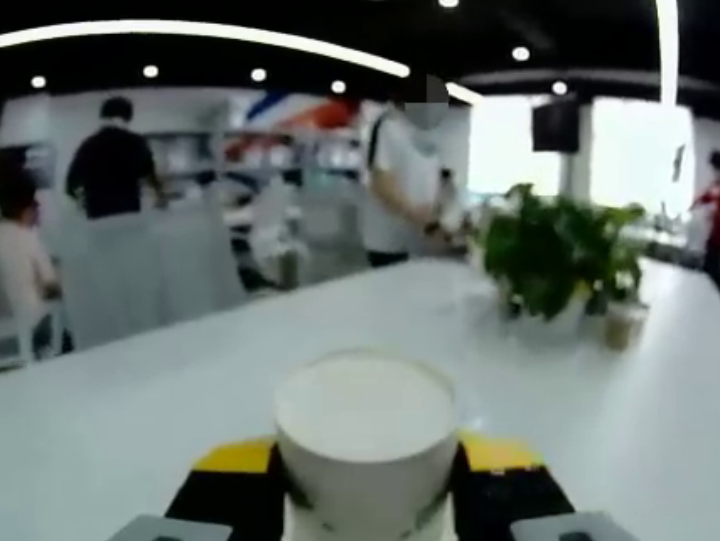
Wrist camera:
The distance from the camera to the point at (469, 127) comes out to 572.9 cm.
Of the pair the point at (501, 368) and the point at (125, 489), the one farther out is the point at (501, 368).
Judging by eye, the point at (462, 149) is 587.6 cm from the camera.
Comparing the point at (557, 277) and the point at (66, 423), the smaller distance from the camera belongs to the point at (66, 423).
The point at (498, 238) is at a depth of 63.8 cm.
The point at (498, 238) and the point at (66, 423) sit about 79.7 cm from each other.
